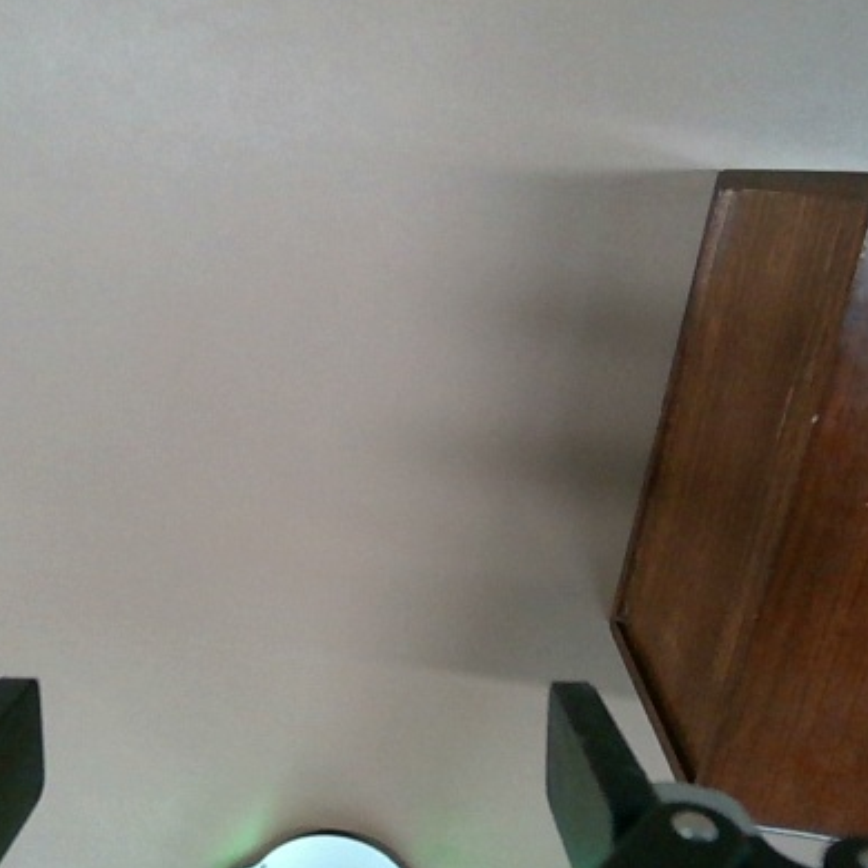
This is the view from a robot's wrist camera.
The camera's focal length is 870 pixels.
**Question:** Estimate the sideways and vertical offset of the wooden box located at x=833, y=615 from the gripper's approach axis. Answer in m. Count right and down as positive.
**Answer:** (0.253, 0.068)

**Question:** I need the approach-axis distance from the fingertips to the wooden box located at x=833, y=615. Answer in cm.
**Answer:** 26.0

